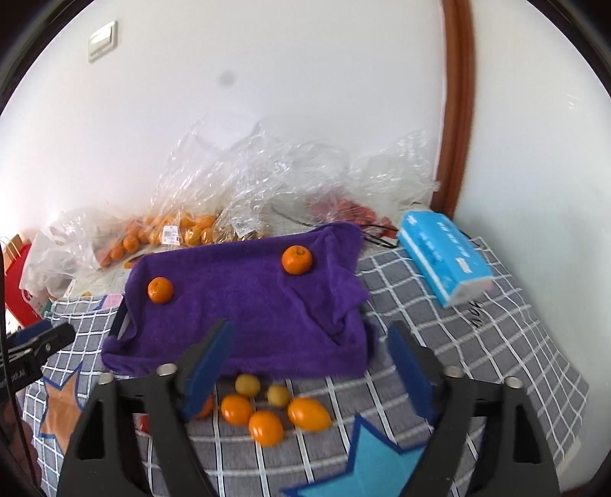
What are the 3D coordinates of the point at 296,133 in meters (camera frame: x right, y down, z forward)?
(-0.028, -0.257, 0.428)

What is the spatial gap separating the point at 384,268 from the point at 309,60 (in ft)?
1.362

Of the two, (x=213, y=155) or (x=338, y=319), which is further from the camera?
(x=213, y=155)

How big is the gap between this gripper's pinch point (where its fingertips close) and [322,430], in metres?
0.140

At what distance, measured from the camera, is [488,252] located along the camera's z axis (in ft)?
1.290

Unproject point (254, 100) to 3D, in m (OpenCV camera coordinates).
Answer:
(-0.108, -0.311, 0.372)

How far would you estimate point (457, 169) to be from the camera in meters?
0.469

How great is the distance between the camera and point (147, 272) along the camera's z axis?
13.04 inches

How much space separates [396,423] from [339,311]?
0.474ft

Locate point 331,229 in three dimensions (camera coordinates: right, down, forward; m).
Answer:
(0.034, -0.051, 0.380)

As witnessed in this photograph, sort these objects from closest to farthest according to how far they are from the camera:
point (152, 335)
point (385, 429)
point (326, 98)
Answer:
1. point (385, 429)
2. point (152, 335)
3. point (326, 98)

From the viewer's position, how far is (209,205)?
41.8 cm

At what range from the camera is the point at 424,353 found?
0.080 metres

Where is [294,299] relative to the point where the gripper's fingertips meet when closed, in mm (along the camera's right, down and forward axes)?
(-21, 15, 175)

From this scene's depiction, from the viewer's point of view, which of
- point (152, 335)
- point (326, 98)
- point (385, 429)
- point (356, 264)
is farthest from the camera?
point (326, 98)

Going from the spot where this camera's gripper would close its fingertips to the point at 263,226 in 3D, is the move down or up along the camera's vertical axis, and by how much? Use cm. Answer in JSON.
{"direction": "up", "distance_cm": 9.3}

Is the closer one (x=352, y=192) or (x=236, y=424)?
(x=236, y=424)

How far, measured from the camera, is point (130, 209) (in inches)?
17.48

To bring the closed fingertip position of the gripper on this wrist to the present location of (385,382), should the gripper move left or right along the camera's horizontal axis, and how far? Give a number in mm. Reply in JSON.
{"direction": "right", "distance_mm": 79}

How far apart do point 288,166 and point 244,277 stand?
0.567 feet

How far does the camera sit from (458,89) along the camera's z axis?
349 millimetres

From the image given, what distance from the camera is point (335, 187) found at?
1.131 ft

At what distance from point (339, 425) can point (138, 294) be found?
13.23 inches

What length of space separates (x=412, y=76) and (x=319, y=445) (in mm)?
651

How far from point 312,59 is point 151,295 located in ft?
1.655

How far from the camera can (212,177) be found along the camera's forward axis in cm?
39.9

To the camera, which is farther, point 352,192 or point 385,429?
point 352,192
